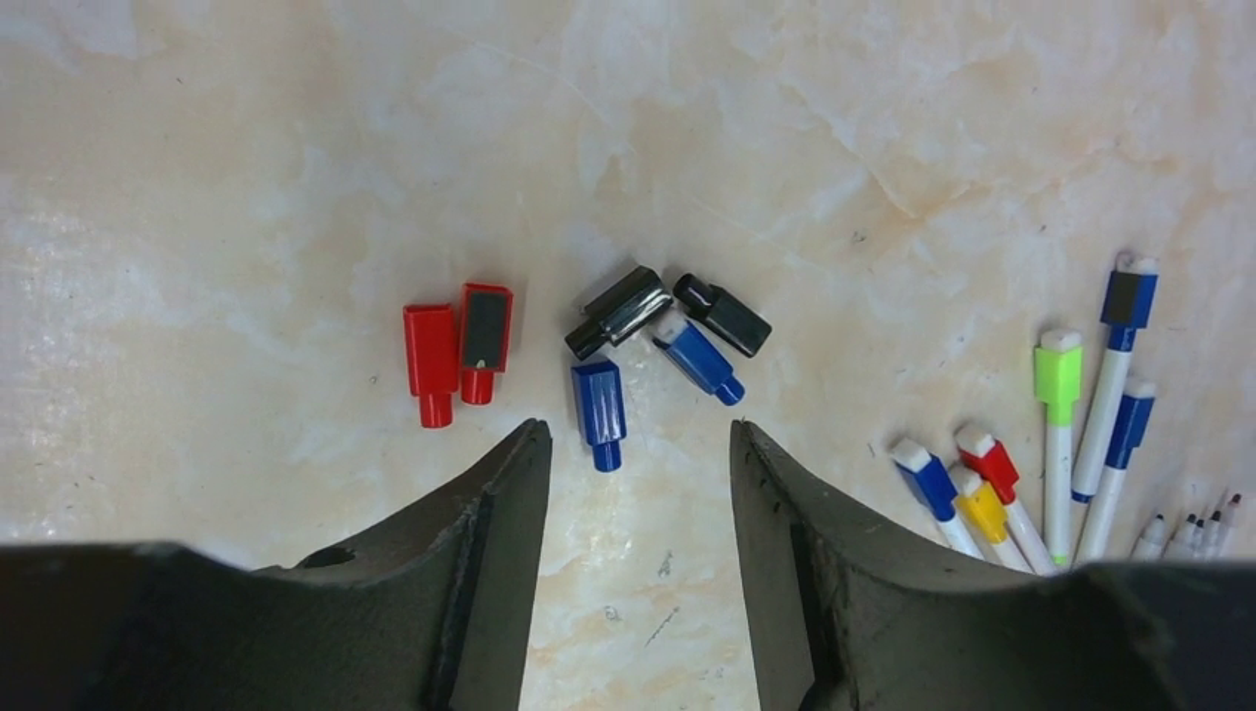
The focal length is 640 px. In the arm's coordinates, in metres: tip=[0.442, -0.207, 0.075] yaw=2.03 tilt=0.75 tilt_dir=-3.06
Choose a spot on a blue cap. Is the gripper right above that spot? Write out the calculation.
Blue cap: pixel (594, 376)
Going straight down, the gripper lands at: (589, 394)
Error right in the picture ≈ 0.002 m
Error up in the picture ≈ 0.006 m
Picture right, in the arm's axes = (cos(yaw), sin(yaw)) = (cos(2.03), sin(2.03)) = (-0.443, 0.896)
Picture up, in the arm's axes = (-sin(yaw), cos(yaw)) = (-0.896, -0.443)
Move = error right · picture right + error up · picture up = 0.002 · (-0.443, 0.896) + 0.006 · (-0.896, -0.443) = (-0.006, -0.001) m
Goal = tip + move = (0.442, -0.207) + (-0.006, -0.001) = (0.436, -0.208) m
Length of the move = √((-0.006)² + (-0.001)²) = 0.006 m
Lined up (within 0.02 m)? 0.006 < 0.02, so yes
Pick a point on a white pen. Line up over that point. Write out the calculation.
White pen: pixel (1157, 526)
Going straight down, the gripper lands at: (589, 394)
Error right in the picture ≈ 0.293 m
Error up in the picture ≈ -0.094 m
Picture right, in the arm's axes = (cos(yaw), sin(yaw)) = (cos(2.03), sin(2.03)) = (-0.443, 0.896)
Picture up, in the arm's axes = (-sin(yaw), cos(yaw)) = (-0.896, -0.443)
Move = error right · picture right + error up · picture up = 0.293 · (-0.443, 0.896) + (-0.094) · (-0.896, -0.443) = (-0.046, 0.304) m
Goal = tip + move = (0.442, -0.207) + (-0.046, 0.304) = (0.396, 0.097) m
Length of the move = √((-0.046)² + 0.304²) = 0.307 m
Lined up already (within 0.02 m)? 0.307 ≥ 0.02, so no
